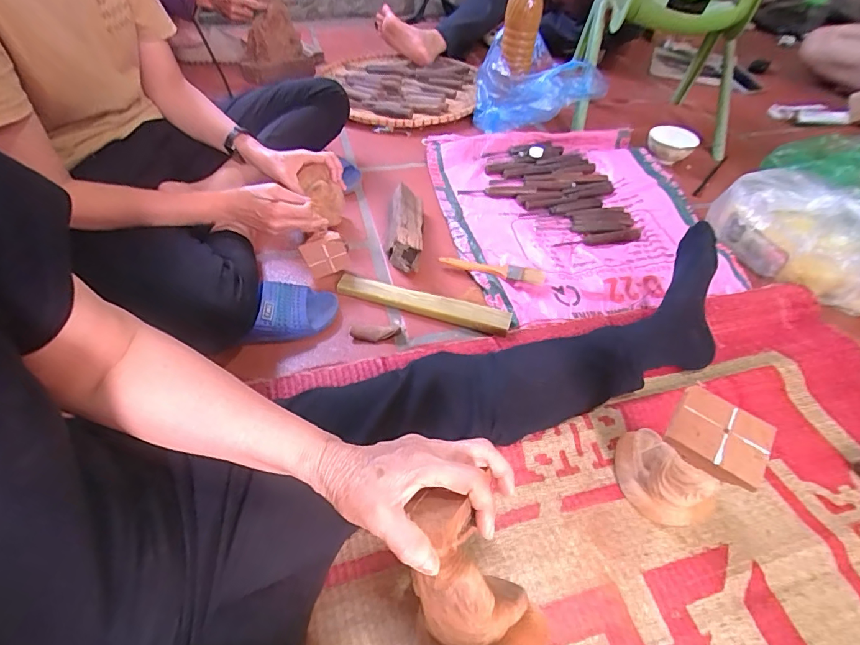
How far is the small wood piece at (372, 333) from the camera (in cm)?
67.7
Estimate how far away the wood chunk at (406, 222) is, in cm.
81.2
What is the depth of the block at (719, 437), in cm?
40.3
